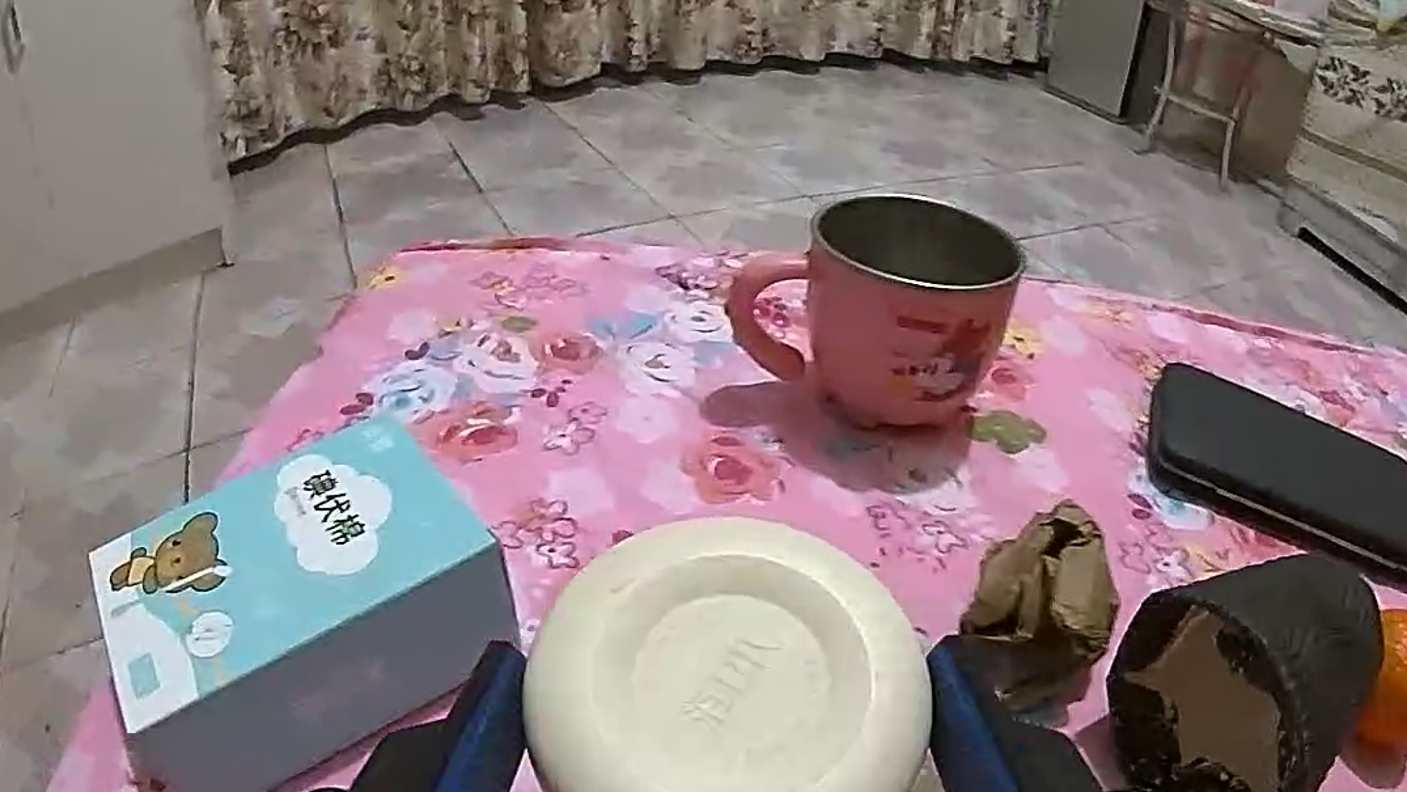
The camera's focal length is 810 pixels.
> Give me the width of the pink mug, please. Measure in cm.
About 7.9 centimetres across.
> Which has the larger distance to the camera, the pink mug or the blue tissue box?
I think the pink mug.
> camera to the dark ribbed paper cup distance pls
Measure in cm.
Close to 15.9 centimetres.
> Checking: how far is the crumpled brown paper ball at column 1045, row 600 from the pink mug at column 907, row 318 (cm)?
Around 10.4 centimetres.
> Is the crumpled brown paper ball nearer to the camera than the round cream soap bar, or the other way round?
The round cream soap bar is closest.
